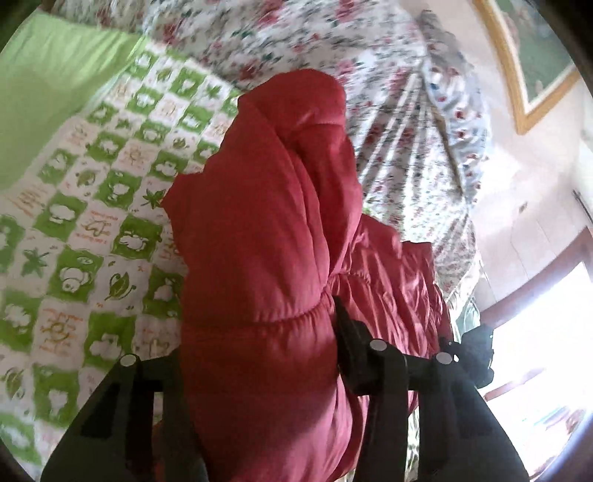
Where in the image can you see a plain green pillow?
(48, 93)

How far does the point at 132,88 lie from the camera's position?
0.665ft

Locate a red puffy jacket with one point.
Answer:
(267, 193)

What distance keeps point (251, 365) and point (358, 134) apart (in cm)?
40.6

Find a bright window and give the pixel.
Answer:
(537, 352)

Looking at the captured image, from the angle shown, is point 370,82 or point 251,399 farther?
point 370,82

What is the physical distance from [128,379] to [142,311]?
11.1 cm

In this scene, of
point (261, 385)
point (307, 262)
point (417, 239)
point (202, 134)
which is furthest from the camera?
point (417, 239)

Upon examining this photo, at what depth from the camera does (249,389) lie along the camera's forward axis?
6.3cm

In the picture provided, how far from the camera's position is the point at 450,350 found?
0.289m

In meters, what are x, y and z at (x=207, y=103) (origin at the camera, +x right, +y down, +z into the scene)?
(-0.109, -0.196, 0.266)

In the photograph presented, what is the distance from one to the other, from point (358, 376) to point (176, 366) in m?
0.065

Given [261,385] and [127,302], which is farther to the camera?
[127,302]

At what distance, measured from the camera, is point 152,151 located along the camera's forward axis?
21.6 cm

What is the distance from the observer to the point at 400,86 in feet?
0.941

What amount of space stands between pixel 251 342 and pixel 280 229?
4.2 centimetres

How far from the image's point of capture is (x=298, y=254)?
8.6 centimetres

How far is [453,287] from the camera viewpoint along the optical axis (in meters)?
0.820

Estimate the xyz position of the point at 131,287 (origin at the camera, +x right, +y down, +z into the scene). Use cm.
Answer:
(-12.3, 3.6, 15.1)

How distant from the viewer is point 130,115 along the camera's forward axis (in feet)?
0.678

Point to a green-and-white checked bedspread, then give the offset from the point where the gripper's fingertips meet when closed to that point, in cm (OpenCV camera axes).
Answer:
[93,241], offset (-15.8, -3.6, 0.9)
